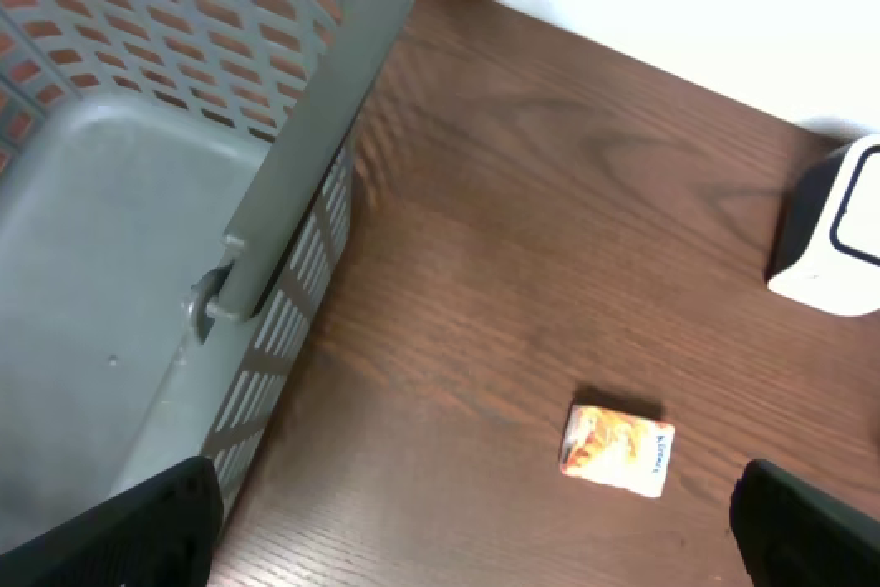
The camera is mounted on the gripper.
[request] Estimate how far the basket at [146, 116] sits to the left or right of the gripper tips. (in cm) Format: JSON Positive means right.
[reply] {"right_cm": -25.0}
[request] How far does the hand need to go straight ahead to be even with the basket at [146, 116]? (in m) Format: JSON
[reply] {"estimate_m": 0.356}
